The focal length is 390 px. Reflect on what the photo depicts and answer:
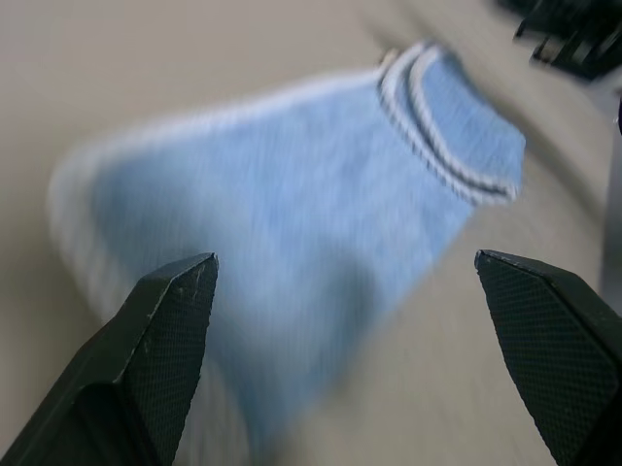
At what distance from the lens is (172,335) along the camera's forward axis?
7.2cm

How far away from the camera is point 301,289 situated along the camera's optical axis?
0.450 ft

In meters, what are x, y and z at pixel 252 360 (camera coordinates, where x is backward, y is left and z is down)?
(-0.116, 0.018, 0.038)

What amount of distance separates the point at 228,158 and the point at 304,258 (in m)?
0.048

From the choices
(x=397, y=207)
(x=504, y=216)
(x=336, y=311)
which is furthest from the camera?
(x=504, y=216)

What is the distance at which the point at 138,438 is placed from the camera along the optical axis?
0.198 ft

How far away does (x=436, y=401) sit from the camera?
0.151 m

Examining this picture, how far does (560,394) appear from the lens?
68mm

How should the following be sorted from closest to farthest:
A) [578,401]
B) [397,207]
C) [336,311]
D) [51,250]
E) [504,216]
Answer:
[578,401] → [51,250] → [336,311] → [397,207] → [504,216]

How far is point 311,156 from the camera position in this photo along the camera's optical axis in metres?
0.177

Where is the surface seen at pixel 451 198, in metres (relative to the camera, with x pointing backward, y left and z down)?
(-0.232, -0.085, -0.022)

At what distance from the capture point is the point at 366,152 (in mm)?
204

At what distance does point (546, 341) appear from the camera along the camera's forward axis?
0.072 m

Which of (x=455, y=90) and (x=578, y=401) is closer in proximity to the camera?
(x=578, y=401)

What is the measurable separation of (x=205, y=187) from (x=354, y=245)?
2.60 inches

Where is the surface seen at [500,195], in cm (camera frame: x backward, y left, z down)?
(-23.3, -11.6, -2.4)

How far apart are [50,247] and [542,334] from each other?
120mm

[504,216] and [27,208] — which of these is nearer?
[27,208]

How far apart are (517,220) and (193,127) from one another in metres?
0.235

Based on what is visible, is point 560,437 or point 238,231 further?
point 238,231

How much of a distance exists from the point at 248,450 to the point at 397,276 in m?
0.097

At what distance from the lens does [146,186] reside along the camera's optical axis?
12.1 centimetres
